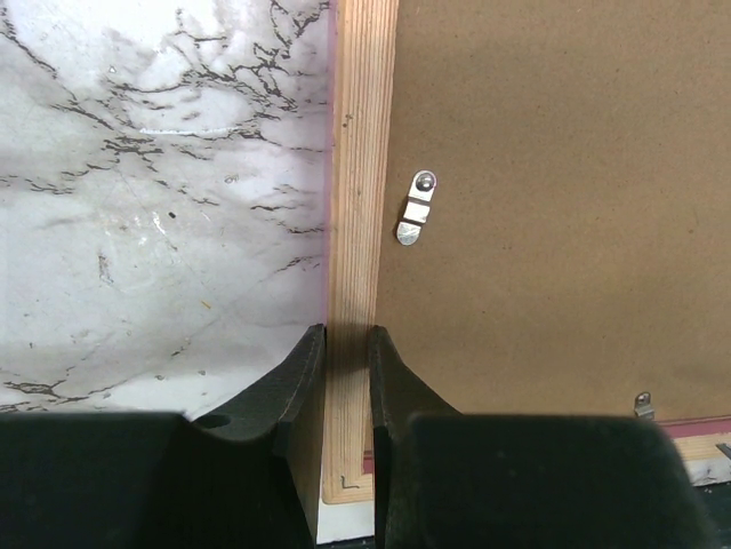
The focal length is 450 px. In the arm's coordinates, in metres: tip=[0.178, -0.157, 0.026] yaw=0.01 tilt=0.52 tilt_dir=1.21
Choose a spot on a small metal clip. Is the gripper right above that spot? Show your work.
Small metal clip: pixel (415, 216)
Spot straight below the gripper: (349, 336)
Error right in the picture ≈ 0.022 m
Error up in the picture ≈ 0.040 m
Picture right, in the arm's axes = (cos(yaw), sin(yaw)) = (cos(0.01), sin(0.01)) = (1.000, 0.010)
Picture up, in the arm's axes = (-sin(yaw), cos(yaw)) = (-0.010, 1.000)
Move = error right * picture right + error up * picture up = 0.022 * (1.000, 0.010) + 0.040 * (-0.010, 1.000) = (0.022, 0.040) m
New position = tip + move = (0.178, -0.157) + (0.022, 0.040) = (0.200, -0.117) m
Length of the move = sqrt(0.022^2 + 0.040^2) = 0.046 m
Lined up (within 0.02 m)? 0.046 >= 0.02, so no
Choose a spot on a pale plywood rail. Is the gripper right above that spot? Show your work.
Pale plywood rail: pixel (367, 22)
Spot straight below the gripper: (349, 336)
Error right in the picture ≈ 0.005 m
Error up in the picture ≈ 0.091 m
Picture right, in the arm's axes = (cos(yaw), sin(yaw)) = (cos(0.01), sin(0.01)) = (1.000, 0.010)
Picture up, in the arm's axes = (-sin(yaw), cos(yaw)) = (-0.010, 1.000)
Move = error right * picture right + error up * picture up = 0.005 * (1.000, 0.010) + 0.091 * (-0.010, 1.000) = (0.004, 0.091) m
New position = tip + move = (0.178, -0.157) + (0.004, 0.091) = (0.182, -0.066) m
Length of the move = sqrt(0.004^2 + 0.091^2) = 0.091 m
Lined up (within 0.02 m)? 0.091 >= 0.02, so no
